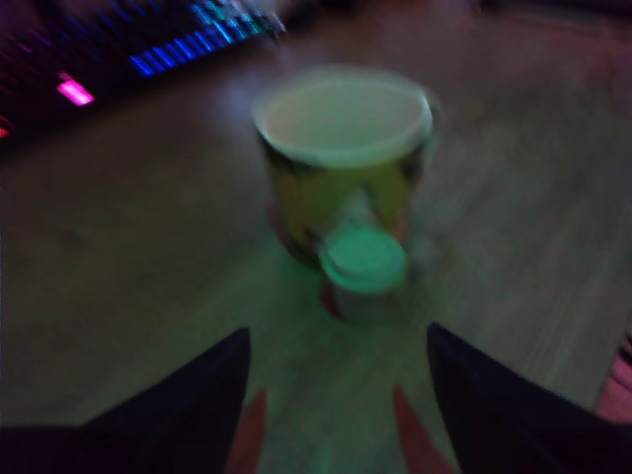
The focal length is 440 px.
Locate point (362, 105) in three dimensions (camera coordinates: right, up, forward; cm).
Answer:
(2.5, 7.8, 25.5)

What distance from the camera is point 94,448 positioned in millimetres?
59

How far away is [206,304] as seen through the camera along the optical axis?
0.235 metres

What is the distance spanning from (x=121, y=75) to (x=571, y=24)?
1.529ft

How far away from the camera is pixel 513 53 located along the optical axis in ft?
1.451

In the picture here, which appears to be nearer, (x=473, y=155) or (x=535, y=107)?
(x=473, y=155)

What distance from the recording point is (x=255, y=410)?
19.3 centimetres

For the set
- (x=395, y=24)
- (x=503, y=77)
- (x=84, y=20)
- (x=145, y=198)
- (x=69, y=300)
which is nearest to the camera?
(x=69, y=300)

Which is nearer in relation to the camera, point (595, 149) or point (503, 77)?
point (595, 149)

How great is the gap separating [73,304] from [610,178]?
335mm

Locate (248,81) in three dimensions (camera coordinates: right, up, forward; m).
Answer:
(-0.068, 0.155, 0.434)

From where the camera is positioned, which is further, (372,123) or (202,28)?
(202,28)

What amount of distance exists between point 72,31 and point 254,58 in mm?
175

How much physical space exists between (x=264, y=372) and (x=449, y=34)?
43.8cm

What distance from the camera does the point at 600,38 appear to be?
0.459 m

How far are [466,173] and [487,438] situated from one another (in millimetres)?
243

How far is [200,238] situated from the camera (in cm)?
27.4

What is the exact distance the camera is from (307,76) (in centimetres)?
43.5

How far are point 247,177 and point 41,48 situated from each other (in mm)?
254

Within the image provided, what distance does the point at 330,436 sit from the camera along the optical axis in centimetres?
18.2

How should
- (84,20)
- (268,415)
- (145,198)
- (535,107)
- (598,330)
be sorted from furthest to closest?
(84,20), (535,107), (145,198), (598,330), (268,415)

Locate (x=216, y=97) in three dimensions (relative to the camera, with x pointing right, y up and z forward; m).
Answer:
(-0.094, 0.133, 0.412)

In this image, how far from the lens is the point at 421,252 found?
10.03 inches
